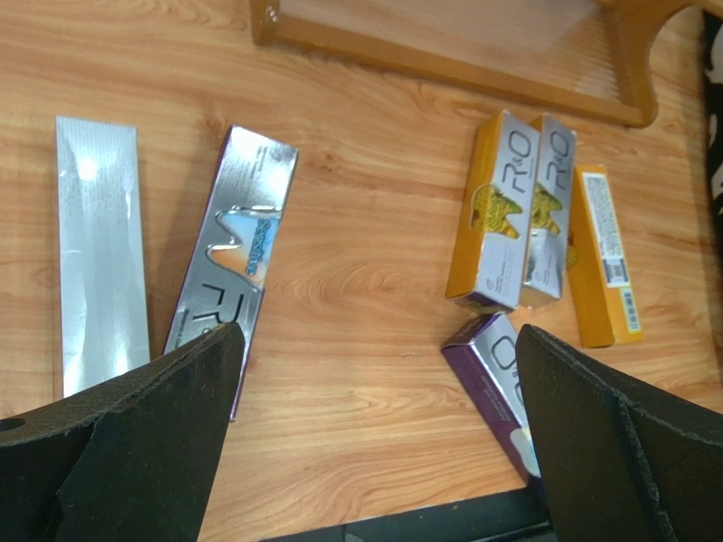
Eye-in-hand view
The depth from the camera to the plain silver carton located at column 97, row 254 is 25.9 cm.
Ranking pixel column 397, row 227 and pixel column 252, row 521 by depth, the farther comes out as pixel column 397, row 227.
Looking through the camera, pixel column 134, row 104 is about 34.4 cm away.
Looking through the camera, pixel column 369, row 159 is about 42.1 cm away.
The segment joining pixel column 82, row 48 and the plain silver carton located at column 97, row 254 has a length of 17.0 cm.
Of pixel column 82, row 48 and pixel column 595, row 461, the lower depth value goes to pixel column 595, row 461.
